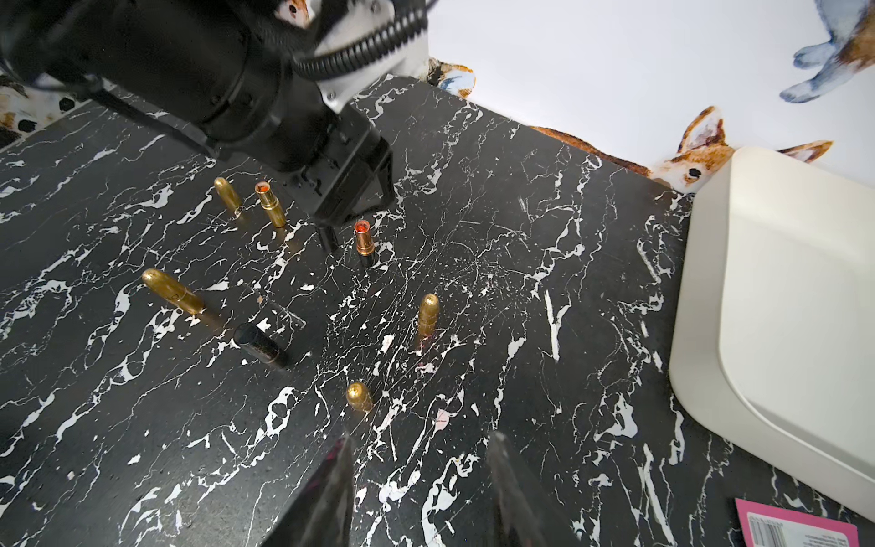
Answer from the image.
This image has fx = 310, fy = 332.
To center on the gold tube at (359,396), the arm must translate left.
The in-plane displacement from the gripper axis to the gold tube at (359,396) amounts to 5 cm left and 10 cm down.
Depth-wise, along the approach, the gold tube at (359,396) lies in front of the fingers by 12 cm.
